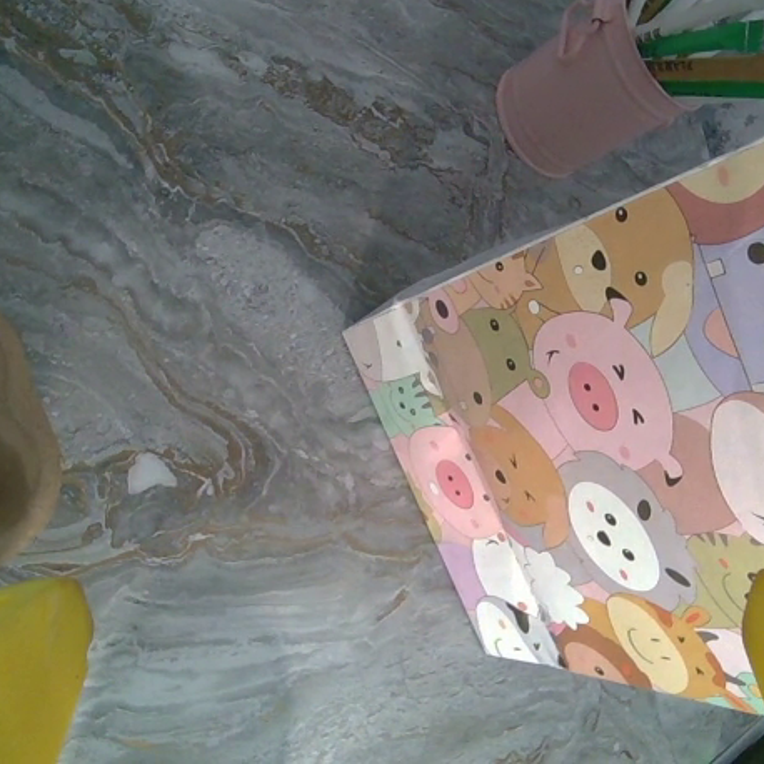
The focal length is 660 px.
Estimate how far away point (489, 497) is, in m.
0.32
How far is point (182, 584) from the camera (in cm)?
29.6
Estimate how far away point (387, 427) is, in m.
0.37
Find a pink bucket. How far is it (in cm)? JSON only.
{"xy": [583, 95], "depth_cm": 42.9}
